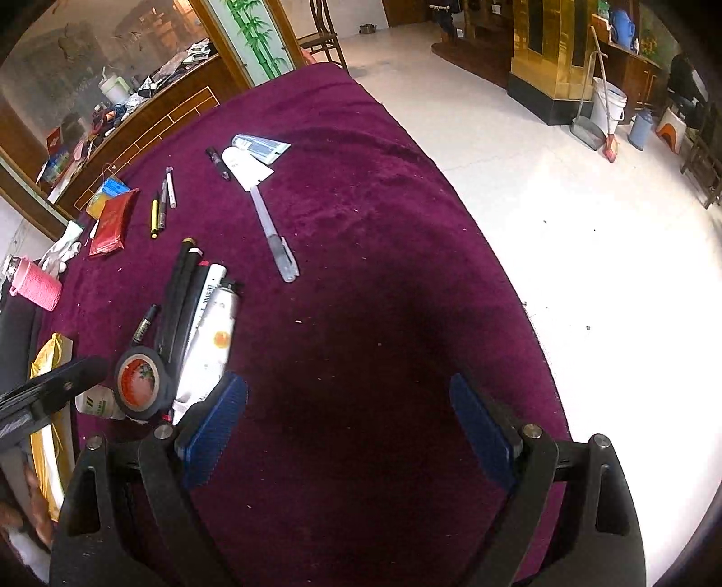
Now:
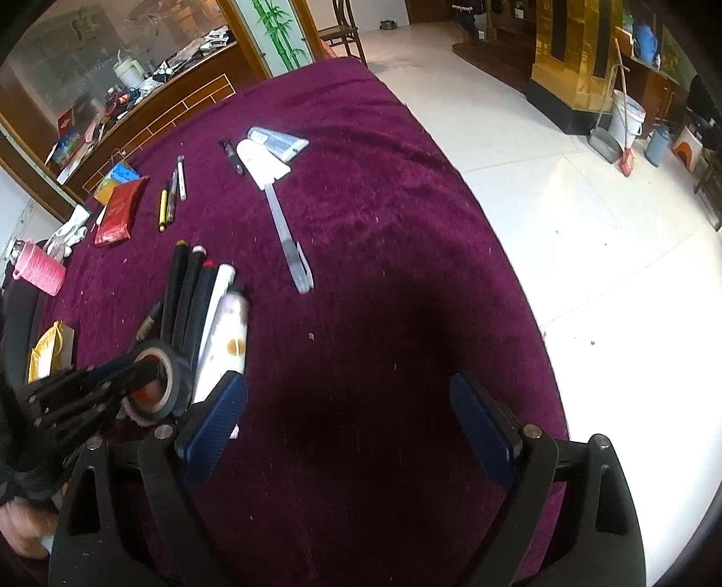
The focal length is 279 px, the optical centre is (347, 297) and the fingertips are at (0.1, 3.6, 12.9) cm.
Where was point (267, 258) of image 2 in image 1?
[255, 254]
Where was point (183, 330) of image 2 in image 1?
[176, 329]
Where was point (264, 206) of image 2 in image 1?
[250, 207]
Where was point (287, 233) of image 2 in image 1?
[272, 229]
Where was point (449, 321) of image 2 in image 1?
[431, 299]
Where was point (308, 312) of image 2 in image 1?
[295, 300]
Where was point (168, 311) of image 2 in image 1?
[163, 313]
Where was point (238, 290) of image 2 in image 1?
[229, 286]
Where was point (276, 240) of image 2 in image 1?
[263, 237]
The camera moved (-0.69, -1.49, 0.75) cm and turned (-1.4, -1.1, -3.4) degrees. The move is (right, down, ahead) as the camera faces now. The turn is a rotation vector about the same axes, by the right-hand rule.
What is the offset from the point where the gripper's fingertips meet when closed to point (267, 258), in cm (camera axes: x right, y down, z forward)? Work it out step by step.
In image 1: (255, 254)
Lens distortion: small
Corrected for the turn = (255, 254) rotated by (1.4, 1.1, 3.4) degrees = (263, 242)
Disparity in y = 242 - 258 = -16 px
Pixels from centre = 242 - 297 = -55 px
Depth = (focal length * move down - pixels from centre * move ahead) / disparity = (279 * (-1.49) - (-55) * 0.75) / (-16) = (-415.71 - (-41.25)) / (-16) = -374.46 / (-16) = 23.4 cm
Right of the camera ≈ -6.9 cm
Down from the camera ≈ -3.4 cm
Offset = (right, down, depth) - fingertips = (-6.9, -3.4, 23.4) - (0.1, 3.6, 12.9) = (-7.0, -7.0, 10.5) cm
Would the fingertips close on that exact spot? no
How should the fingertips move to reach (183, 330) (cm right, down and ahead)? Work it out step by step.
In image 1: (176, 329)
Lens distortion: too large to triangulate
Estimated depth ≈ 20.6 cm
Right of the camera ≈ -13.8 cm
Down from the camera ≈ 2.8 cm
Offset = (right, down, depth) - fingertips = (-13.8, 2.8, 20.6) - (0.1, 3.6, 12.9) = (-13.9, -0.8, 7.7) cm
Would the fingertips close on that exact spot? no
